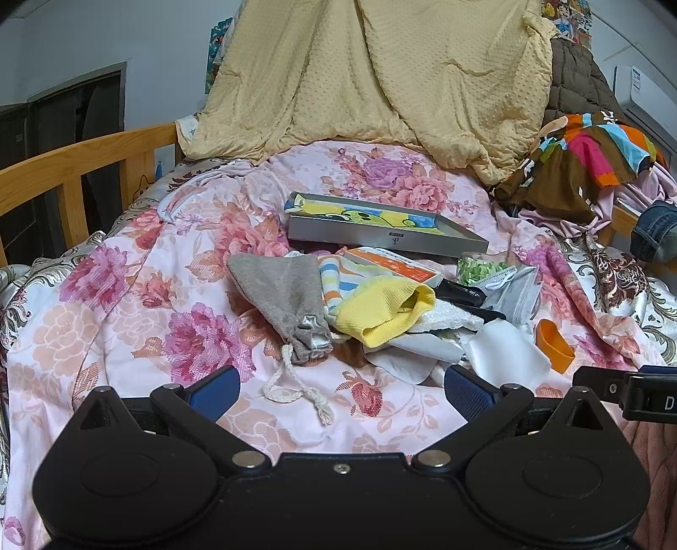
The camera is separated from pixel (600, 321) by thirty-nine centimetres.
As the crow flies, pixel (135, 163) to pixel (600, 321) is ninety-two centimetres.
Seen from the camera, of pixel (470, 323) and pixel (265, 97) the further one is pixel (265, 97).
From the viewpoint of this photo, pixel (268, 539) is four centimetres away.
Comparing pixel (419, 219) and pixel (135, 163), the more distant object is pixel (419, 219).
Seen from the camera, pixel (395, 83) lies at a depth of eighty-nine centimetres.
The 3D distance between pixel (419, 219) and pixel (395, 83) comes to fifty-five centimetres.
